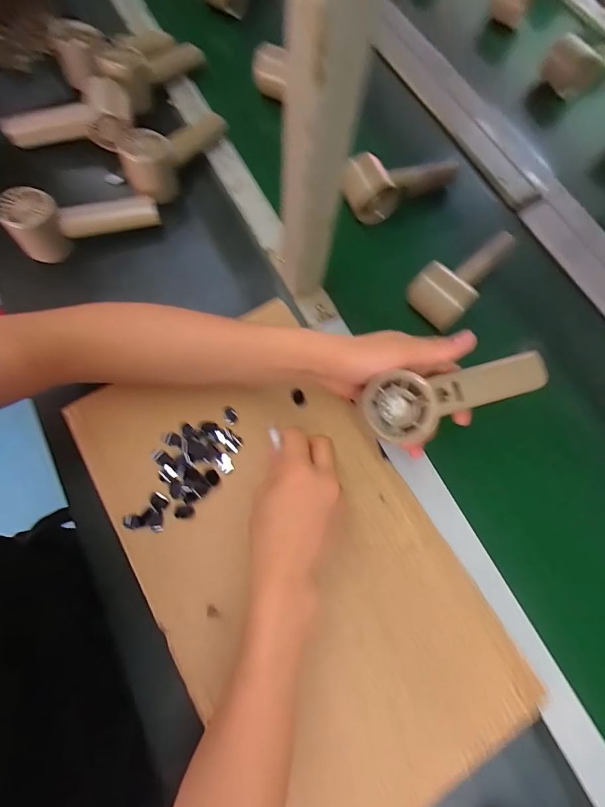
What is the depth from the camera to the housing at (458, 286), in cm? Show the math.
Edges: (505, 231), (425, 320)
Physical span across the line of sight ≈ 14.6 cm
Span in pixels = √((505 − 425)² + (320 − 231)²) = 120 px
Focal length ≈ 380 px
Depth = focal length × physical span / span in pixels = 380 × 14.6 / 120 = 46.2 cm
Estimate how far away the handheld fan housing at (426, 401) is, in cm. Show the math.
Edges: (357, 404), (548, 376)
Physical span across the line of sight ≈ 16.4 cm
Span in pixels = √((548 − 357)² + (404 − 376)²) = 193 px
Depth = focal length × physical span / span in pixels = 380 × 16.4 / 193 = 32.3 cm
